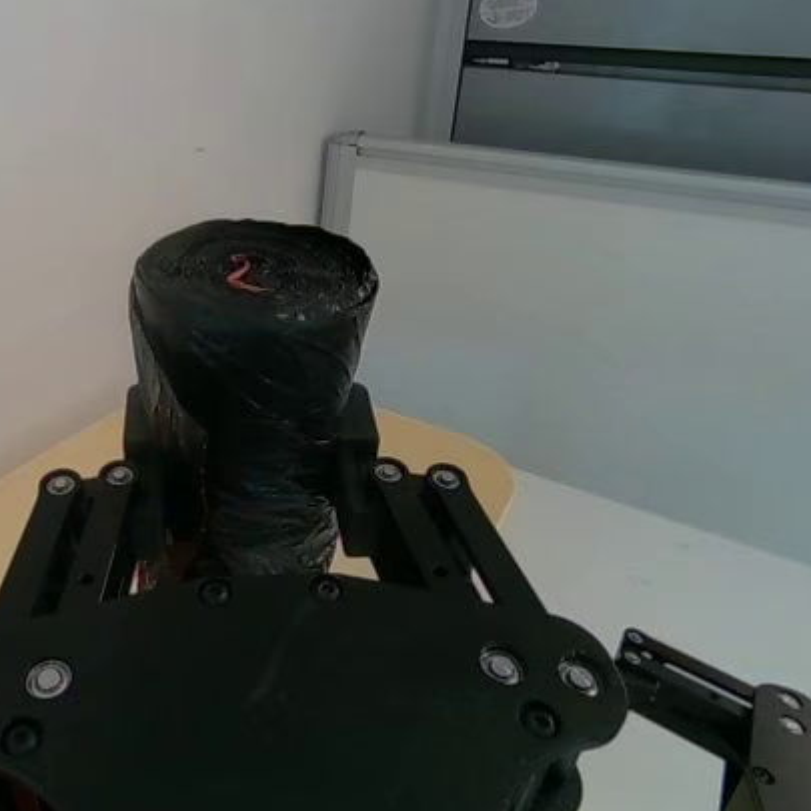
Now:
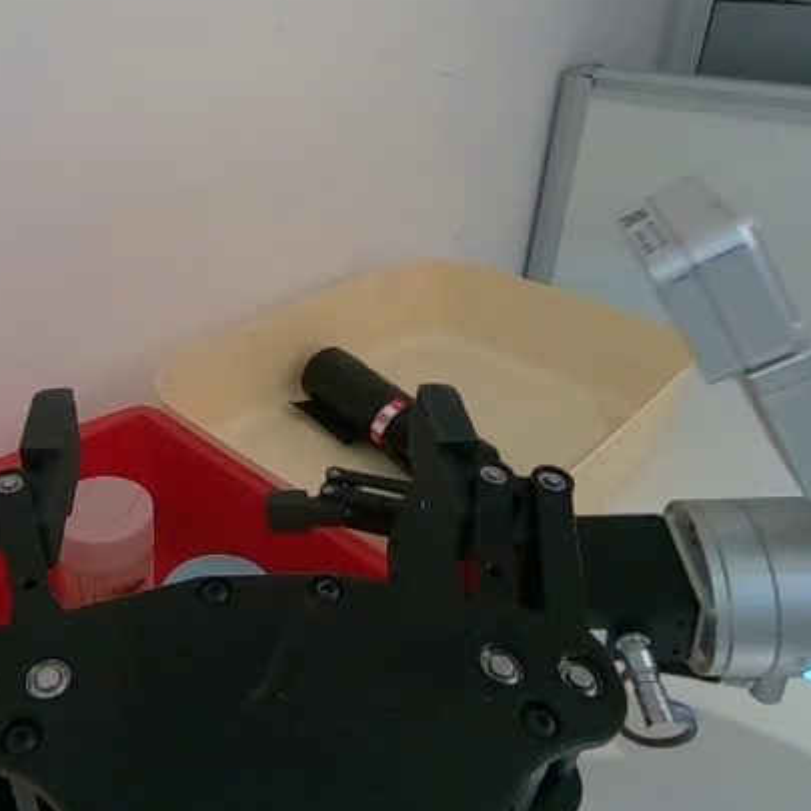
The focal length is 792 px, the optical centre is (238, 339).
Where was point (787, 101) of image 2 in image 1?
[546, 171]
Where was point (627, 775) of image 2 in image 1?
out of view
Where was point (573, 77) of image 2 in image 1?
[337, 146]
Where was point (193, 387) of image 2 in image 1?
out of view
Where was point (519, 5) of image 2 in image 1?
[273, 69]
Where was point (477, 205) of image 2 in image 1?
hidden
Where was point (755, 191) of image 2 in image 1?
[525, 262]
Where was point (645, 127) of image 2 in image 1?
[413, 197]
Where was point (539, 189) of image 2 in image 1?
hidden
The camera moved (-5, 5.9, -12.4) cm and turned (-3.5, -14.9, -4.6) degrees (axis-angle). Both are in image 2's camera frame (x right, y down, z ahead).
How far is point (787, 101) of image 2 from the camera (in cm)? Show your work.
In image 1: (546, 171)
Lens distortion: too large to triangulate
Depth ≈ 71.9 cm
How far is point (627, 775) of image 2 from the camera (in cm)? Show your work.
In image 1: out of view, so can't triangulate
Depth ≈ 37.6 cm
